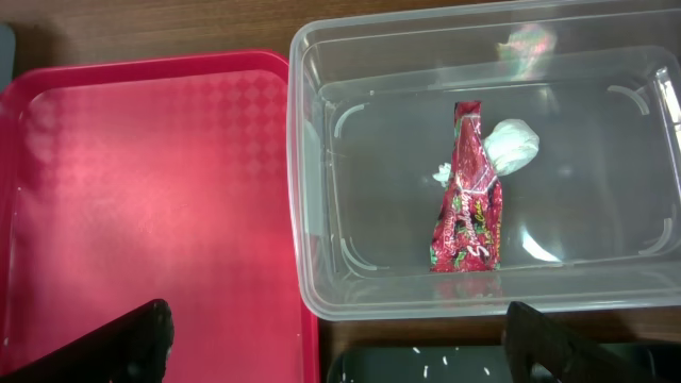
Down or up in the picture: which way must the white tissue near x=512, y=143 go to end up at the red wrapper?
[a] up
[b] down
b

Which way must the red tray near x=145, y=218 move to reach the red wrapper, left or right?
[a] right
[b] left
a

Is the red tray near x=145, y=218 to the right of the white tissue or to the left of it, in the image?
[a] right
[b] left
b

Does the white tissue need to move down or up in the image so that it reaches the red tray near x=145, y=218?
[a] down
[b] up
a

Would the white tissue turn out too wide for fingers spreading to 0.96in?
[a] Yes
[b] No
a

